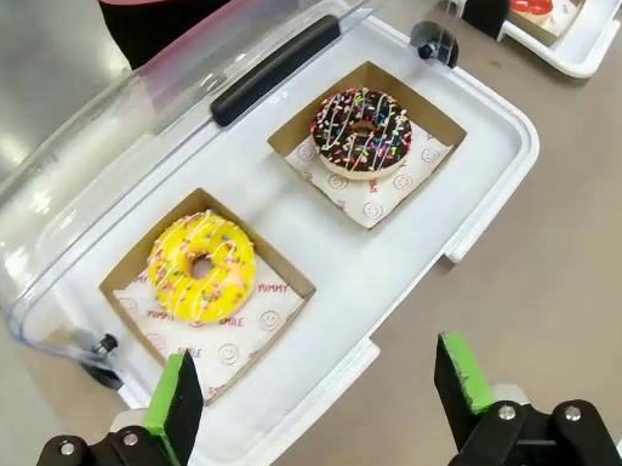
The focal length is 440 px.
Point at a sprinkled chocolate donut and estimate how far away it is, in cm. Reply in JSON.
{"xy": [361, 130], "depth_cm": 38.9}
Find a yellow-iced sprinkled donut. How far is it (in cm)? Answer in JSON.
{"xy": [198, 300], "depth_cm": 34.1}
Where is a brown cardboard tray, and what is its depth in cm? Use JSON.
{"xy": [367, 75], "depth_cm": 43.6}
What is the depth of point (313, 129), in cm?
39.9
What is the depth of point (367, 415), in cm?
33.5
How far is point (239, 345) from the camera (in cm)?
35.3
